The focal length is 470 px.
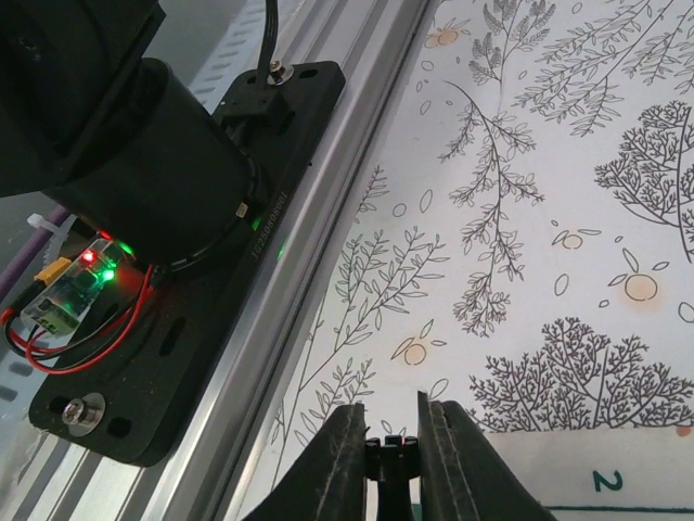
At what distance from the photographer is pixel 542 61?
199mm

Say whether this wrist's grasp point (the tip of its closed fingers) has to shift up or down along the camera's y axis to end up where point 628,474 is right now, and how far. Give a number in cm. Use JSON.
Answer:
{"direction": "down", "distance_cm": 1.9}

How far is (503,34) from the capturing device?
220 mm

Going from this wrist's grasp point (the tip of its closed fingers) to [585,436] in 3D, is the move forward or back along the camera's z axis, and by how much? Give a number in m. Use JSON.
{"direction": "forward", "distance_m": 0.023}

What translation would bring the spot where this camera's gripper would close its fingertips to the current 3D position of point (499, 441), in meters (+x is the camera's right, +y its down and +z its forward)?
(0.031, 0.015, 0.030)

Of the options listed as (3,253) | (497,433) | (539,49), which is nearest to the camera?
(497,433)

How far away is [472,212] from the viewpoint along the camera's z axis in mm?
173

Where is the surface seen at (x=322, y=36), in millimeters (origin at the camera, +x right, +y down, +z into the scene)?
(-14, -131, 274)

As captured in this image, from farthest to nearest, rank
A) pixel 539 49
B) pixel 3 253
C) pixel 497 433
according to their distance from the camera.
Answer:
pixel 3 253
pixel 539 49
pixel 497 433

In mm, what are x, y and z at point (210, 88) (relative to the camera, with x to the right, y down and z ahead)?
(-82, -105, 294)

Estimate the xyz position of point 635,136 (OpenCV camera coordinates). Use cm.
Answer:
(10.5, -4.5, 16.0)

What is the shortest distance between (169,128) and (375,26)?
15.0 centimetres

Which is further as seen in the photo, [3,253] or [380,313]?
[3,253]

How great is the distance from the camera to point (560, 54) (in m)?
0.197

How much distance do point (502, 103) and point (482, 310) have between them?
98 millimetres

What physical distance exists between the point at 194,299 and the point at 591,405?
0.145m

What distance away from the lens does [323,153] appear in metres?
0.218

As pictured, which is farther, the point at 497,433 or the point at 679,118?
the point at 679,118

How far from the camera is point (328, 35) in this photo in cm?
27.3

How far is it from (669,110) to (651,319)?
8.5cm

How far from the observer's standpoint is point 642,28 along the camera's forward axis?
0.186m

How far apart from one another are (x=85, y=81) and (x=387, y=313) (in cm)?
11.0

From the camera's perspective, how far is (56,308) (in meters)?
0.197

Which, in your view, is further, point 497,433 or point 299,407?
point 299,407

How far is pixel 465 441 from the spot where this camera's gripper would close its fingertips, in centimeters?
2.5

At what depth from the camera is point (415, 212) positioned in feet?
0.604

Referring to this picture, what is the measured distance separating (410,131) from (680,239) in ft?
0.388
